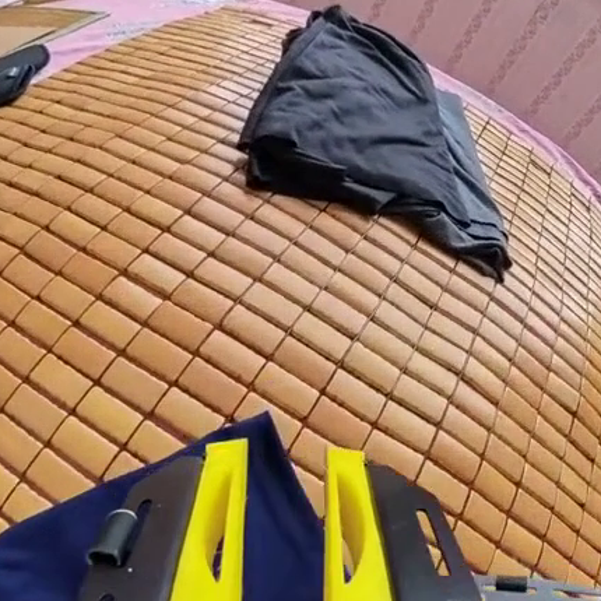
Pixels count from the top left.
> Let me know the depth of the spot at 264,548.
The depth is 184 millimeters.
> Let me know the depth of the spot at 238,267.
The depth is 300 millimeters.
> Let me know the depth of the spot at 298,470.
The depth is 222 millimeters.
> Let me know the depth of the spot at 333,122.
The depth is 383 millimeters.
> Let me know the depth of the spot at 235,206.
The depth is 337 millimeters.
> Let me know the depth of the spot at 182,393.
The depth is 234 millimeters.
